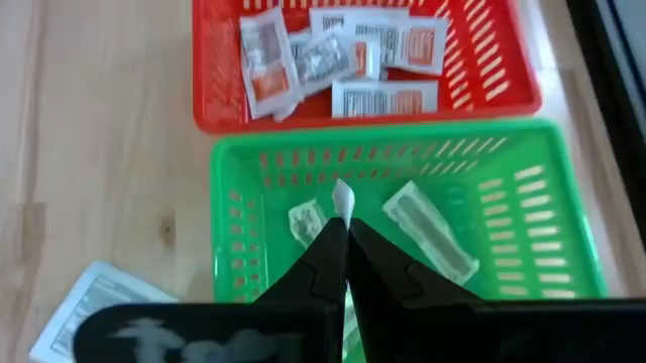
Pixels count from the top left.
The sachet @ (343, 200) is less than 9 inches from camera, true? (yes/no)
yes

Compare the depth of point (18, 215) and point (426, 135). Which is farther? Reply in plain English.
Point (18, 215) lies farther out.

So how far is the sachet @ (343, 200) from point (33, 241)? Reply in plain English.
Roughly 6.4 inches.

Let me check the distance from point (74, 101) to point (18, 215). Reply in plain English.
That's roughly 2.6 inches.

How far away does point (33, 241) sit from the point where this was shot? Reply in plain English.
Point (33, 241) sits about 6.5 inches away.

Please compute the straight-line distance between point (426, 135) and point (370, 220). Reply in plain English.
Estimated: 2.4 inches.

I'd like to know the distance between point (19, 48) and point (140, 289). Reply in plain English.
About 6.1 inches apart.

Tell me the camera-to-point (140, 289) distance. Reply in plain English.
About 6.5 inches from the camera.

